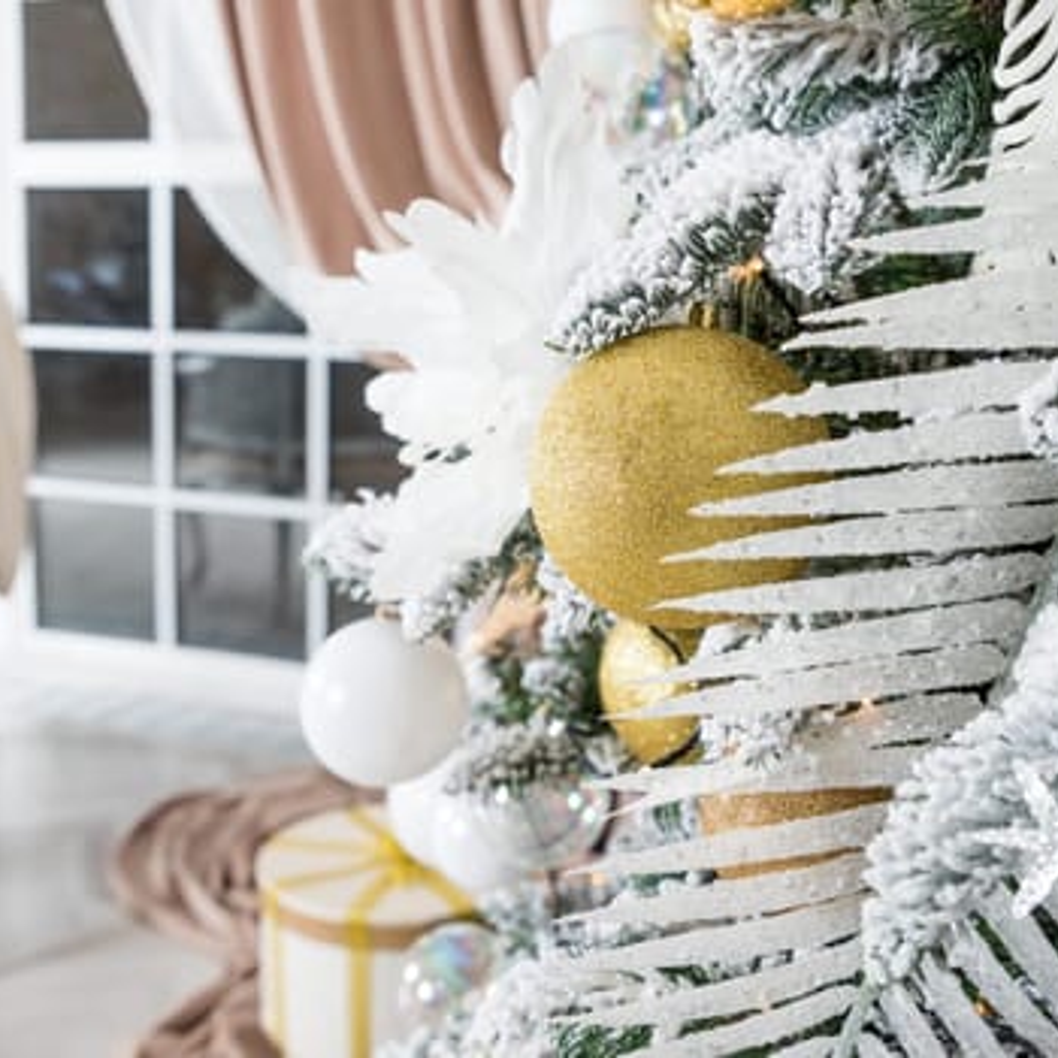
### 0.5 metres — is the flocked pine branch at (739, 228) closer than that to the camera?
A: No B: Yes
A

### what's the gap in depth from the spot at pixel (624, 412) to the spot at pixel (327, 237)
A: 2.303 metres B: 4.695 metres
A

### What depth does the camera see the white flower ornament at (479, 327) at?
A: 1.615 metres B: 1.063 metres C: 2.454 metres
B

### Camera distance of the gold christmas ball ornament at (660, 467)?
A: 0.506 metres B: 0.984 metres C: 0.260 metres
B

